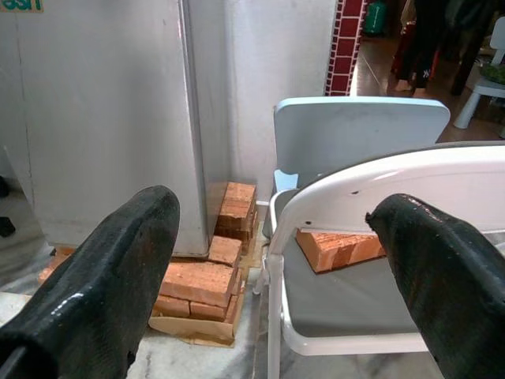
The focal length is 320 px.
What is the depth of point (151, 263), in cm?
7.9
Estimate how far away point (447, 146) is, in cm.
26.7
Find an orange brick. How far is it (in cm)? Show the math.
Position in the image: (200, 282)
Opposite edges: (194, 301), (201, 262)
Size in pixels = √((201 − 194)² + (301 − 262)²) = 40 px
Actual size ≈ 9.6 cm
Depth = focal length × actual size / size in pixels = 320 × 9.6 / 40 = 76.8 cm
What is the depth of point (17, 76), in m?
0.612
